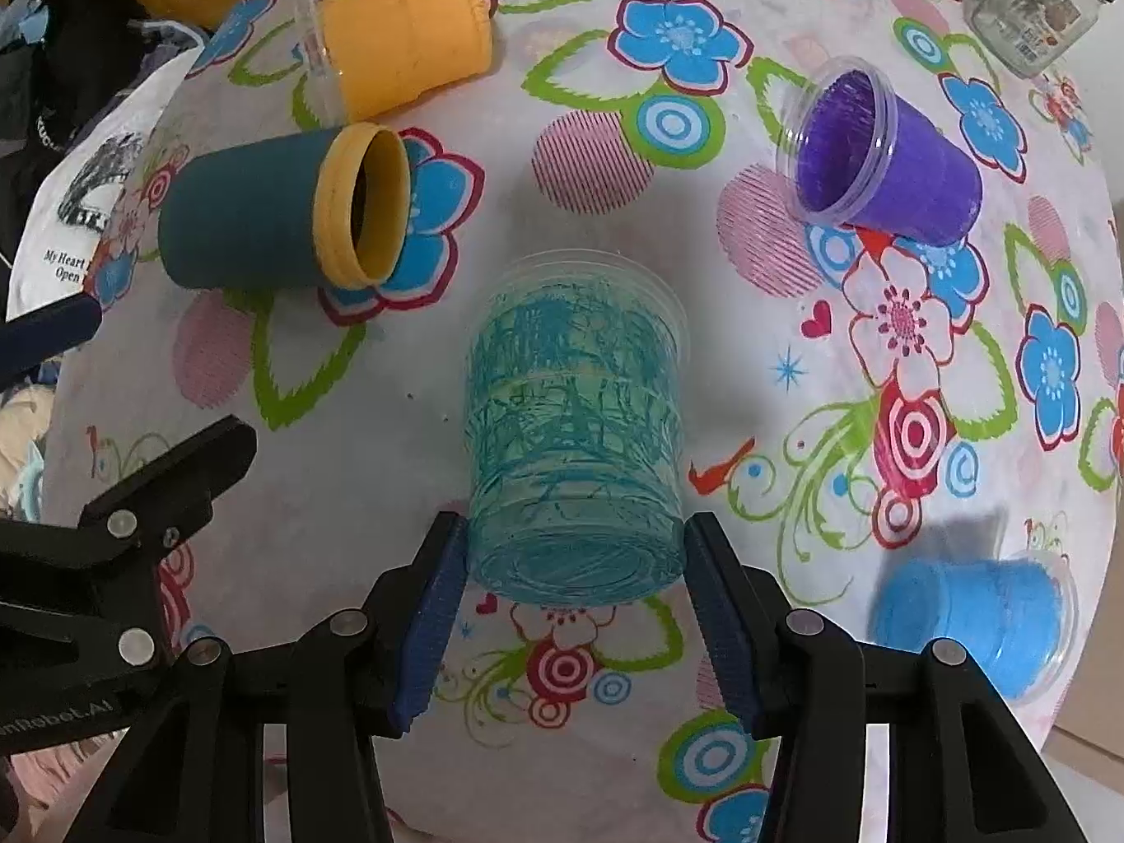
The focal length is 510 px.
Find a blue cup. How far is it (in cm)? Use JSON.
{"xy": [572, 380], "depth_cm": 11.8}
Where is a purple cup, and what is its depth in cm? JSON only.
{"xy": [842, 157], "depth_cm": 19.6}
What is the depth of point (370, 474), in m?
0.195
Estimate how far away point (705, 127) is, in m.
0.212
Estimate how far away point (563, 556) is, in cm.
10.5
